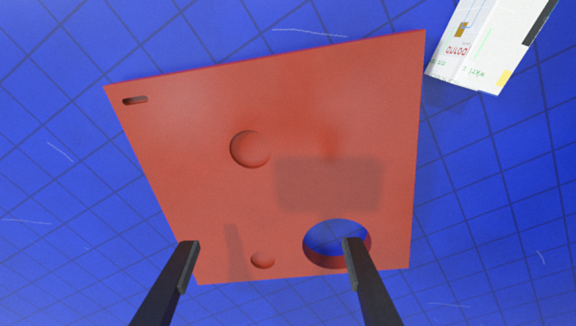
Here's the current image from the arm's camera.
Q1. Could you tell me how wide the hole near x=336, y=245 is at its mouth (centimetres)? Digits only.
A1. 5.2

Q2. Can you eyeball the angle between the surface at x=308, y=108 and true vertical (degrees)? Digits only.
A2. 90

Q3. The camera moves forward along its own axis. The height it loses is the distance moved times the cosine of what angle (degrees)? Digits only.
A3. 27

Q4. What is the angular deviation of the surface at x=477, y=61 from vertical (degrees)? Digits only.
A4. 90

